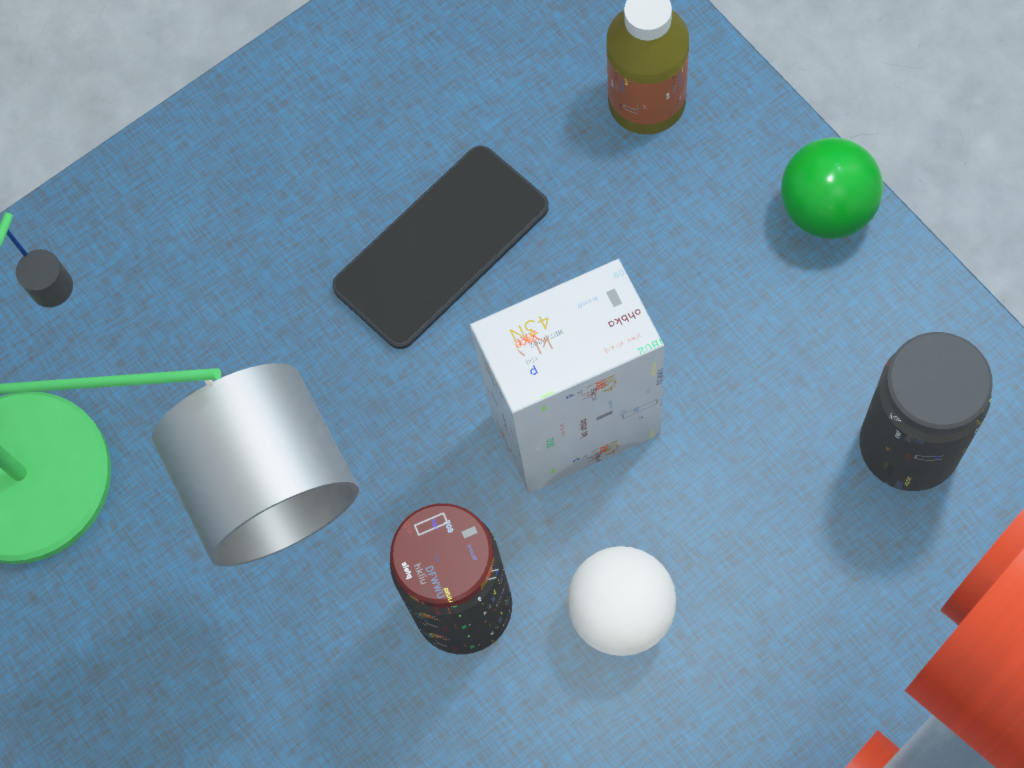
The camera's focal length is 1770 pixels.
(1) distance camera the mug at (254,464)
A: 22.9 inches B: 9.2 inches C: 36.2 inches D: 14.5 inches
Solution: C
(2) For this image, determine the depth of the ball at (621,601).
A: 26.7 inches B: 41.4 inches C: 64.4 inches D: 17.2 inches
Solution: B
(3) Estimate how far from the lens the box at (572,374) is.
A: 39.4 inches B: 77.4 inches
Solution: A
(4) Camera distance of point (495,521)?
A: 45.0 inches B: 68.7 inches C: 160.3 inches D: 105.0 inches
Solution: A
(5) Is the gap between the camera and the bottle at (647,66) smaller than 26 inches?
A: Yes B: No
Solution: B
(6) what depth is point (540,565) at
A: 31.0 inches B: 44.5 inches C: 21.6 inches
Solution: B
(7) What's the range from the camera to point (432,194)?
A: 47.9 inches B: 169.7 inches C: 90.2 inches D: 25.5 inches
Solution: A
